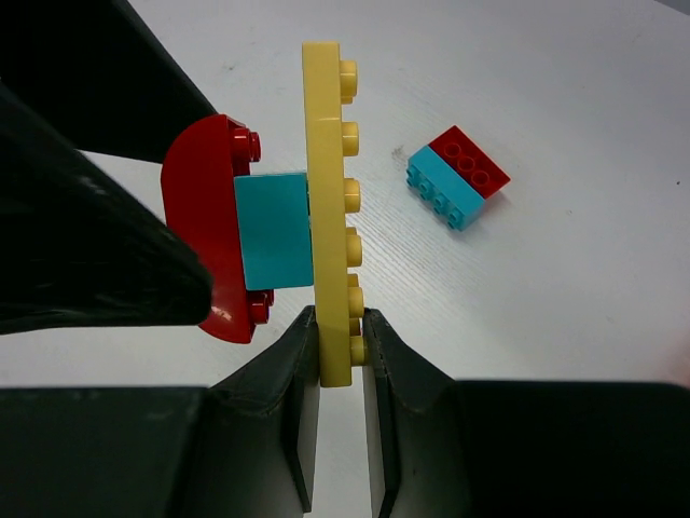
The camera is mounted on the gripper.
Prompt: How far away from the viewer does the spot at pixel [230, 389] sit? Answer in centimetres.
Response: 7.8 cm

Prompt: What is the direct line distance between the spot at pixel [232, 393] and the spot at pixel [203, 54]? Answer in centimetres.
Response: 43.1 cm

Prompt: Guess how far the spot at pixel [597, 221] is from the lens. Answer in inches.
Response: 12.5 in

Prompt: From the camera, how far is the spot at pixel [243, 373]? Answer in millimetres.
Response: 88 mm

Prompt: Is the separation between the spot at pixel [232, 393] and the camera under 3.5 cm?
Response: no

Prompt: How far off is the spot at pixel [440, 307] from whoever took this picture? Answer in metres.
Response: 0.315 m

